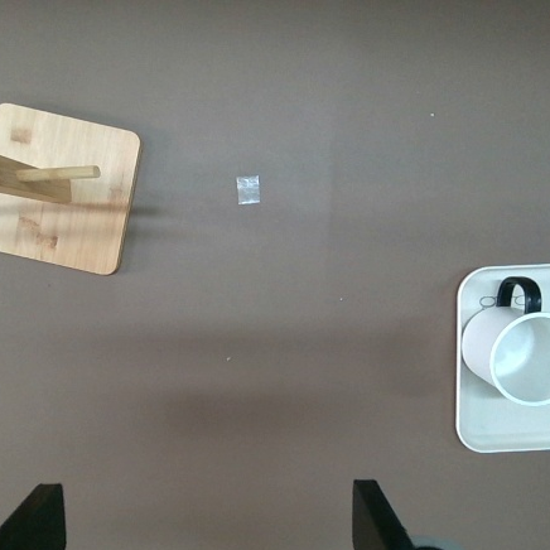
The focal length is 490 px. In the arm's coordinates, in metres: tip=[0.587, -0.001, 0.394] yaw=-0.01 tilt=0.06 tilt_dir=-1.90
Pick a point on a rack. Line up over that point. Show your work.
Rack: pixel (57, 191)
Spot straight below the gripper: (240, 310)
Error right in the picture ≈ -0.183 m
Error up in the picture ≈ 0.133 m
Picture right, in the arm's axes = (cos(yaw), sin(yaw)) = (cos(-0.01), sin(-0.01)) = (1.000, -0.010)
Picture up, in the arm's axes = (-sin(yaw), cos(yaw)) = (0.010, 1.000)
Move = error right * picture right + error up * picture up = -0.183 * (1.000, -0.010) + 0.133 * (0.010, 1.000) = (-0.182, 0.135) m
Goal = tip + move = (0.587, -0.001) + (-0.182, 0.135) = (0.405, 0.134) m
Length of the move = sqrt((-0.182)^2 + 0.135^2) = 0.227 m
Lined up before moving (within 0.02 m)? 0.227 >= 0.02, so no
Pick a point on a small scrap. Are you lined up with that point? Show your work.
Small scrap: pixel (249, 187)
Spot straight below the gripper: (240, 310)
Error right in the picture ≈ 0.012 m
Error up in the picture ≈ 0.137 m
Picture right, in the arm's axes = (cos(yaw), sin(yaw)) = (cos(-0.01), sin(-0.01)) = (1.000, -0.010)
Picture up, in the arm's axes = (-sin(yaw), cos(yaw)) = (0.010, 1.000)
Move = error right * picture right + error up * picture up = 0.012 * (1.000, -0.010) + 0.137 * (0.010, 1.000) = (0.013, 0.137) m
Goal = tip + move = (0.587, -0.001) + (0.013, 0.137) = (0.600, 0.136) m
Length of the move = sqrt(0.013^2 + 0.137^2) = 0.138 m
Lined up (within 0.02 m)? 0.138 >= 0.02, so no
